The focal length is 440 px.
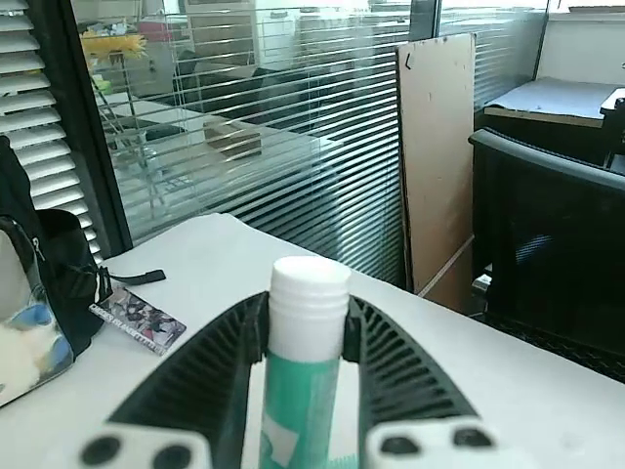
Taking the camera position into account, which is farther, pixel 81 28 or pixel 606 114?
pixel 606 114

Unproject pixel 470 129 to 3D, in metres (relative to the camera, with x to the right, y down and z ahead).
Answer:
(0.453, -0.322, 1.348)

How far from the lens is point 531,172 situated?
488mm

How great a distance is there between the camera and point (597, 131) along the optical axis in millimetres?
1319

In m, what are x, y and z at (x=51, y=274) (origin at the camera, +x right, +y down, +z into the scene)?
(-0.275, 0.040, 0.450)

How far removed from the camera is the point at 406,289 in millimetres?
1270

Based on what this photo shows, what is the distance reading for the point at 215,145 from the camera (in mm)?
785

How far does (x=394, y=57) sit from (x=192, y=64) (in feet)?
1.81

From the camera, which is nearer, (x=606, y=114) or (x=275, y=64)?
(x=275, y=64)

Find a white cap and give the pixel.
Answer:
(310, 286)

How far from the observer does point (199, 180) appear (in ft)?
2.56

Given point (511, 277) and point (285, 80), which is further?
point (285, 80)

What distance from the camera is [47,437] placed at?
404mm

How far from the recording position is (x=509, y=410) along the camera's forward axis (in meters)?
0.41

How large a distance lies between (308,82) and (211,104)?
23.3cm

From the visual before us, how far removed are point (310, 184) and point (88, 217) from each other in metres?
0.47

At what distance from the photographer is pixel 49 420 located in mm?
420

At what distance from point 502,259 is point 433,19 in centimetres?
71.4
